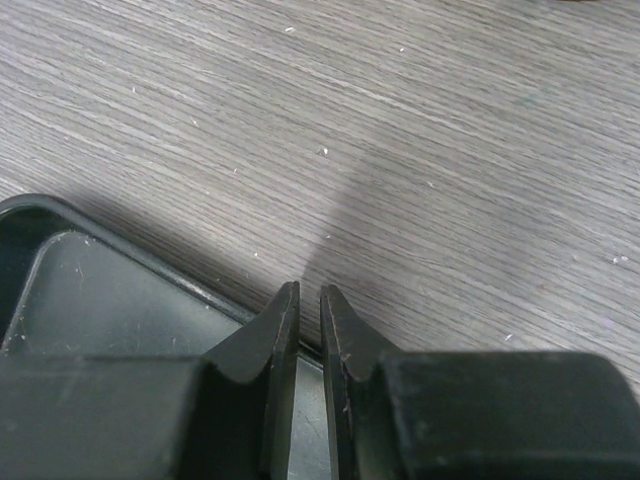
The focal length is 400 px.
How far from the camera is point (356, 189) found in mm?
163

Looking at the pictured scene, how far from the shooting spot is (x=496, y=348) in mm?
153

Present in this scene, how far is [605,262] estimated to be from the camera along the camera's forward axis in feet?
0.476

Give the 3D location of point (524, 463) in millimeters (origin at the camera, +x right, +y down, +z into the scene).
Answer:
(15, 17, 29)

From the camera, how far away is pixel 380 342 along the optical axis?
0.294 ft

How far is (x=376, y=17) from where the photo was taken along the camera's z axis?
0.160m

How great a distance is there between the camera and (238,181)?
0.568 ft

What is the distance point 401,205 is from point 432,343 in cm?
5.7

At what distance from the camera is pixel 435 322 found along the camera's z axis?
158 millimetres

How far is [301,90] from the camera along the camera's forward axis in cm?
16.7

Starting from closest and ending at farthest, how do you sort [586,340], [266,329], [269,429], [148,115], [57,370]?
[57,370] < [269,429] < [266,329] < [586,340] < [148,115]

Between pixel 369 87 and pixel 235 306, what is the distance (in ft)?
0.334

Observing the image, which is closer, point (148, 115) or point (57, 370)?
point (57, 370)

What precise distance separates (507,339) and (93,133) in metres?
0.204

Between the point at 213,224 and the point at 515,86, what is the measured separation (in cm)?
13.4

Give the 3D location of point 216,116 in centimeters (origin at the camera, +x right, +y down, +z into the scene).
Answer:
(-4.6, -5.4, 17.5)

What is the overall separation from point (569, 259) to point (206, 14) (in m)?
0.181

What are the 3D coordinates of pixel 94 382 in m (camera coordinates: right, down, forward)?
(-0.019, 0.012, 0.033)

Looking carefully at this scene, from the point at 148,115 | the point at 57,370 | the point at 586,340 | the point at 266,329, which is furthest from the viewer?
the point at 148,115

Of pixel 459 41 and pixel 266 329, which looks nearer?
pixel 266 329

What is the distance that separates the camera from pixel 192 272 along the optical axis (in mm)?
178

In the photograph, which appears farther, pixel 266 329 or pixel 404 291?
pixel 404 291

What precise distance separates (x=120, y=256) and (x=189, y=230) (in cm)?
3.8
